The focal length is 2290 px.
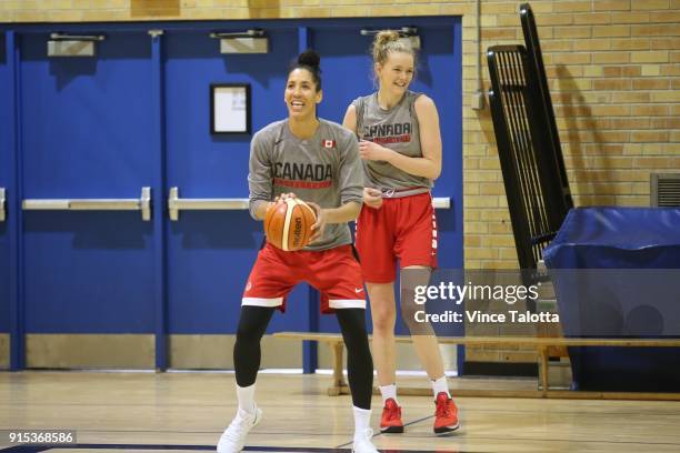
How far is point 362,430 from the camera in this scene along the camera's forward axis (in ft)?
28.9

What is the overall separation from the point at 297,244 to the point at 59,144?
7660 mm

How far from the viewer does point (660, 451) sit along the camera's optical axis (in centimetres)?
947

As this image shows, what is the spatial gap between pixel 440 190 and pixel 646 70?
166 cm

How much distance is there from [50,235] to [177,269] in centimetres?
95

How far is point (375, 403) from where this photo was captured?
1258 centimetres

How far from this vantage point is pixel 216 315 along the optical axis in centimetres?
1579

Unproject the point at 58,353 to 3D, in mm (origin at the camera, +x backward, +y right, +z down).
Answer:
(-16064, -1977, 893)

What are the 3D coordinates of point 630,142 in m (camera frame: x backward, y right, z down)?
(-14.65, 1.86, -0.54)

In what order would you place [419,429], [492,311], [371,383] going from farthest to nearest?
[492,311] > [419,429] > [371,383]

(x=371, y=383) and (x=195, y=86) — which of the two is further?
(x=195, y=86)

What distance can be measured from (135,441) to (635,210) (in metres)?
4.25

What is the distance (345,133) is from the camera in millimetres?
9082

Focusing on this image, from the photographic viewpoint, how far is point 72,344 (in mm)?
16034

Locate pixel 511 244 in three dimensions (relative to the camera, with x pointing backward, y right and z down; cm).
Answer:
(-1485, 111, 12)

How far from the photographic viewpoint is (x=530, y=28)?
13.4 meters

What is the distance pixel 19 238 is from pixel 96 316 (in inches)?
30.3

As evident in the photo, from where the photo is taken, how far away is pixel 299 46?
1546 centimetres

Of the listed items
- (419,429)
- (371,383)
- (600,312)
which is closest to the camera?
(371,383)

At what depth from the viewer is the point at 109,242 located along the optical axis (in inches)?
627

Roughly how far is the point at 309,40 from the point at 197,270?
1.78 meters

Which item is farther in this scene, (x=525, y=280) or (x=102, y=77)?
(x=102, y=77)
